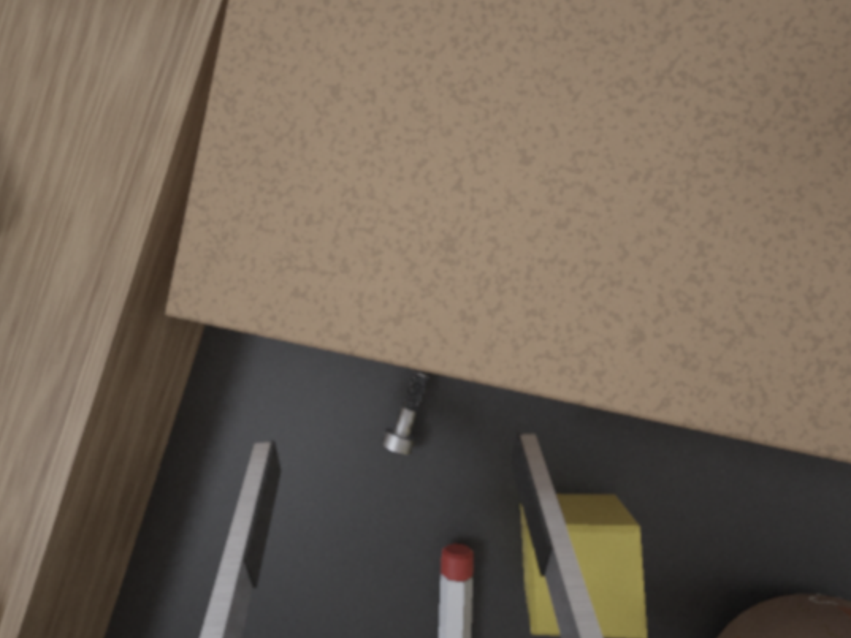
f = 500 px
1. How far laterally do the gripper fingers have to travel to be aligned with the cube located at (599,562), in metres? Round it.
0.06 metres to the right
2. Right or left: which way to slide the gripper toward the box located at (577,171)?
right
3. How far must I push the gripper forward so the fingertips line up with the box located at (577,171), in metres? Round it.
approx. 0.02 metres
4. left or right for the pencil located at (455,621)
right
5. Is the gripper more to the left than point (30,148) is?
no
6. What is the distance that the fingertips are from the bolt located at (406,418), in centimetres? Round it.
approx. 4 centimetres
